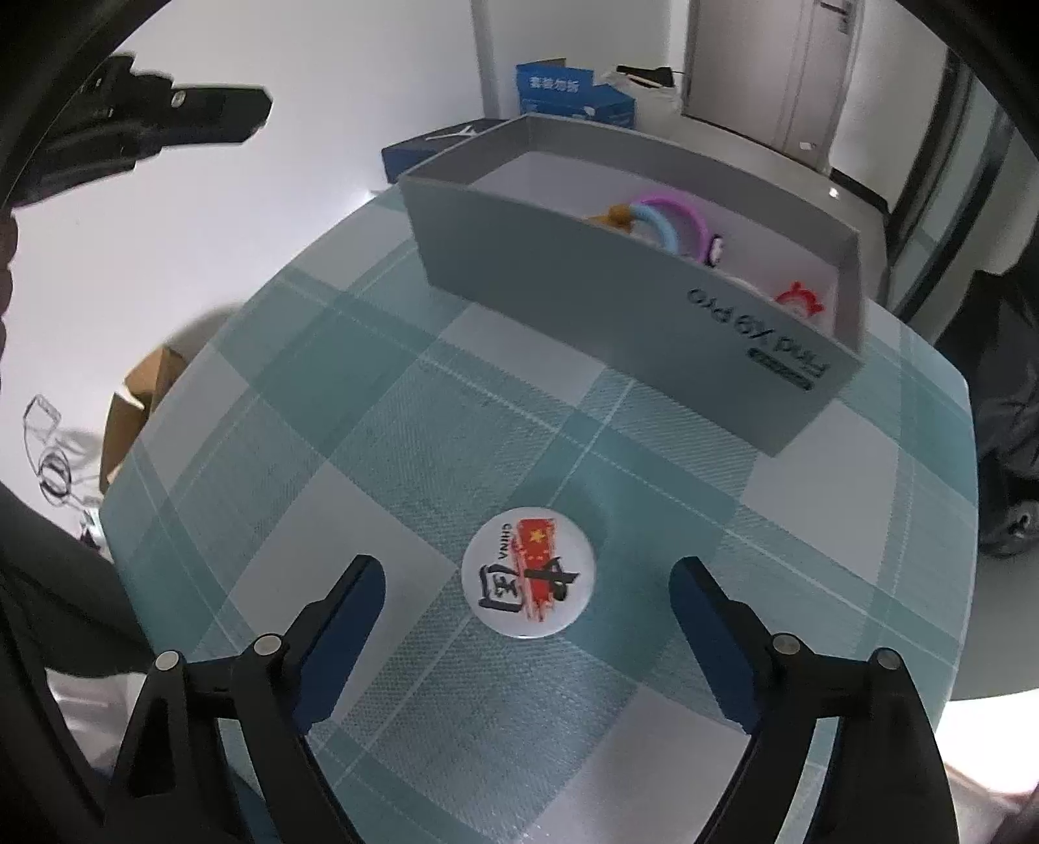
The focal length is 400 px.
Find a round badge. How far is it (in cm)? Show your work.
Location: (528, 567)
Edge pixels: (461, 573), (594, 573)
Apparent size = 594 - 461 = 133 px
Real size ≈ 4.1 cm
Distance = focal length × real size / apparent size = 400 × 4.1 / 133 = 12.3 cm
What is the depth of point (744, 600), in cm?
11.3
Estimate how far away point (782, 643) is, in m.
0.065
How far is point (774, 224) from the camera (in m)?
0.138
